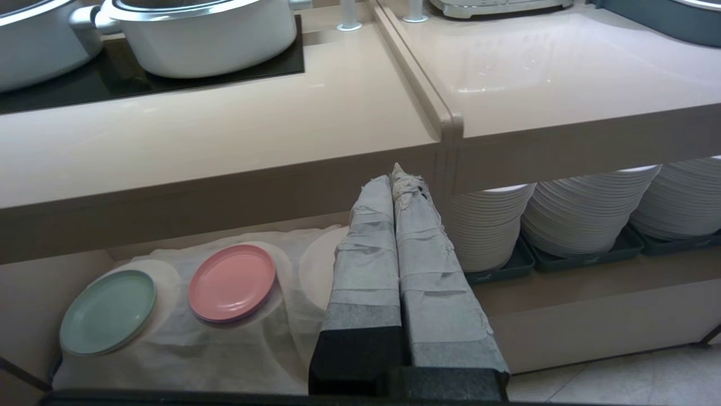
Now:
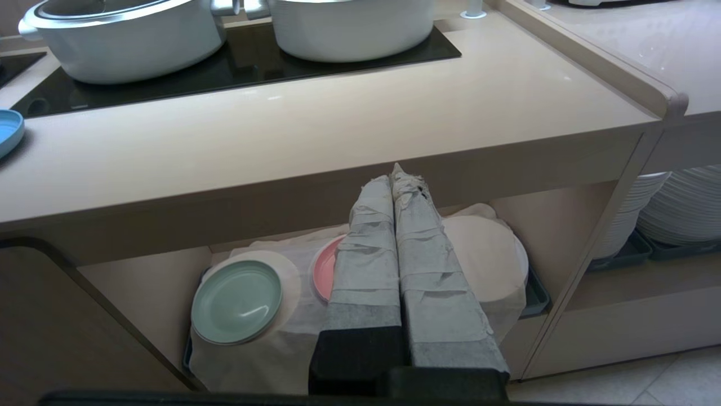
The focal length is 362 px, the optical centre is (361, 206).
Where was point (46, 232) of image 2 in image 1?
out of view
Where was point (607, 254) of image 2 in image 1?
[488, 267]
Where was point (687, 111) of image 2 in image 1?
[465, 134]
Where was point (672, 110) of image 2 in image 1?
[447, 132]
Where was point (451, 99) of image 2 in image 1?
[261, 118]
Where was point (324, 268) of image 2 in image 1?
[205, 278]
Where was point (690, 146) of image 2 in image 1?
[488, 166]
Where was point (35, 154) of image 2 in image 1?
out of view
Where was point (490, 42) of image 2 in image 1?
[343, 57]
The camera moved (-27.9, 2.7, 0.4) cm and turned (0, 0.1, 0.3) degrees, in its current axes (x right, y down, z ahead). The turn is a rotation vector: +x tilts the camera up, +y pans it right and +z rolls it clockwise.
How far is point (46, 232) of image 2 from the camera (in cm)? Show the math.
Match in image 1: out of view, so can't triangulate
Estimated depth ≈ 42.3 cm
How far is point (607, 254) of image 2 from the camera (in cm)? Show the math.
Match in image 1: (488, 267)
Lens distortion: small
With the camera's turn undone = (488, 267) rotated by (0, -0.1, -0.3) degrees = (488, 266)
Parallax in x = 488 - 607 = -119 px
Pixels from centre = 488 - 361 = 127 px
Depth = (focal length * move right - pixels from centre * move ahead) / parallax = (362 * (-27.9) - 127 * 0.4) / (-119) = (-10099.8 - 50.8) / (-119) = -10150.6 / (-119) = 85.3 cm
